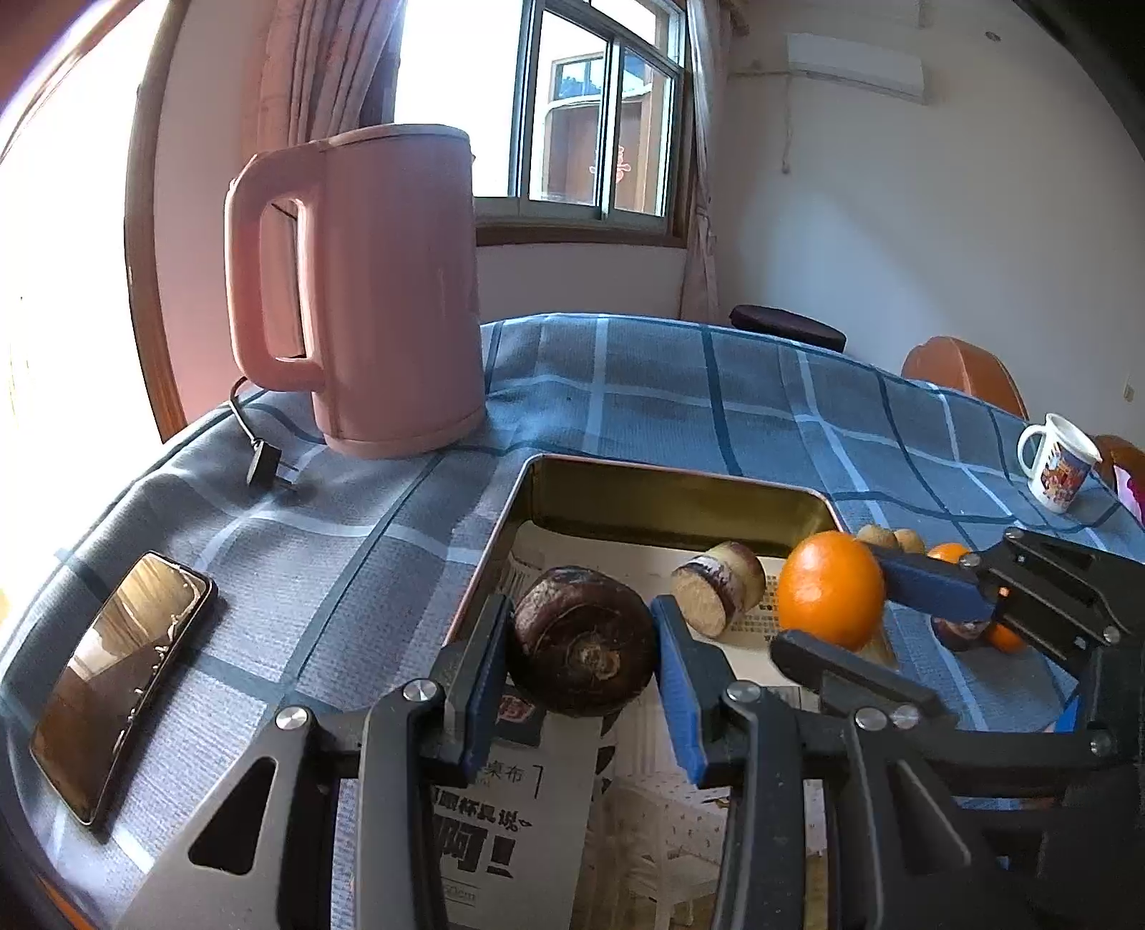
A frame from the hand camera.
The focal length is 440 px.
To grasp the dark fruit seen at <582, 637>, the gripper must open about 0.036 meters.
